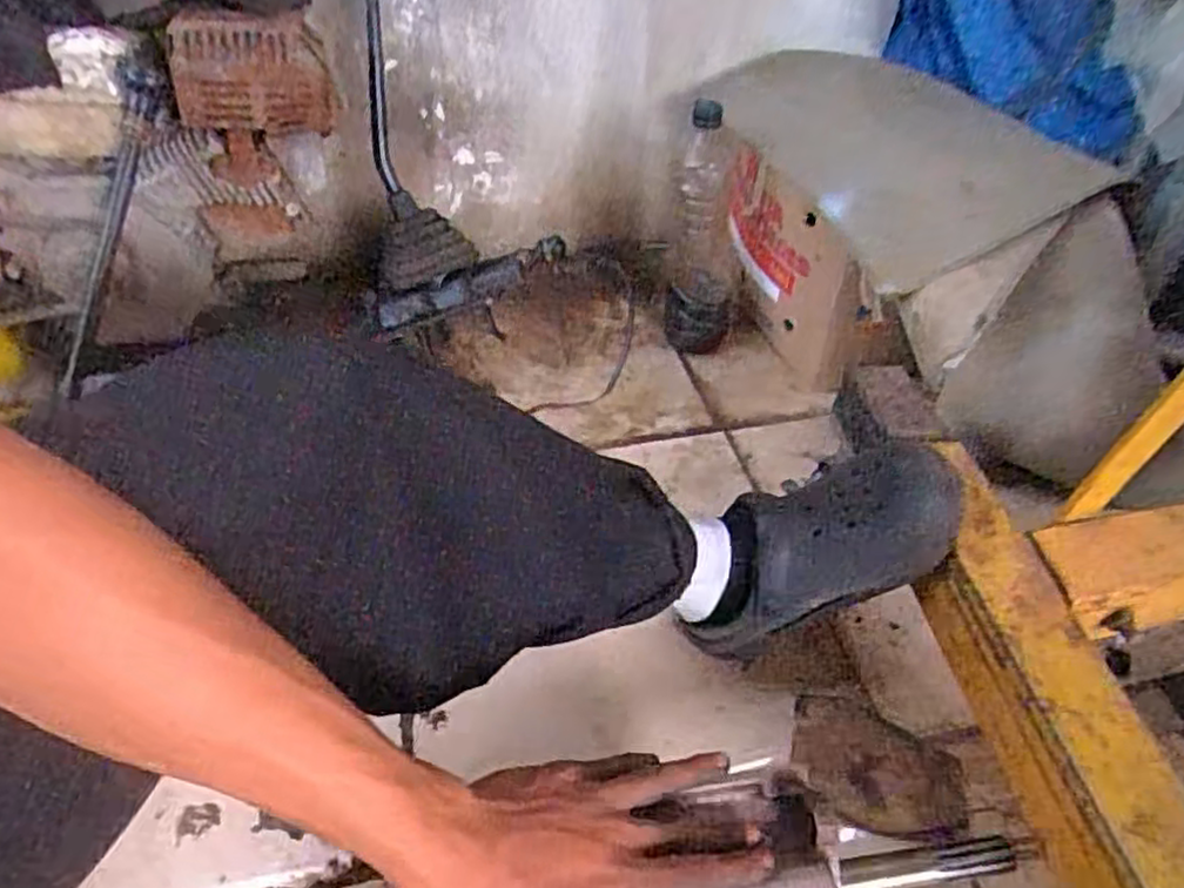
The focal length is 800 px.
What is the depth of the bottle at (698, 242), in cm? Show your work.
Opposite edges: (713, 99), (691, 355)
Real span ≈ 32.0 cm
Span in pixels = sqrt((713 - 691)^2 + (355 - 99)^2) = 257 px
Depth = focal length * real span / span in pixels = 800 * 32.0 / 257 = 99.6 cm
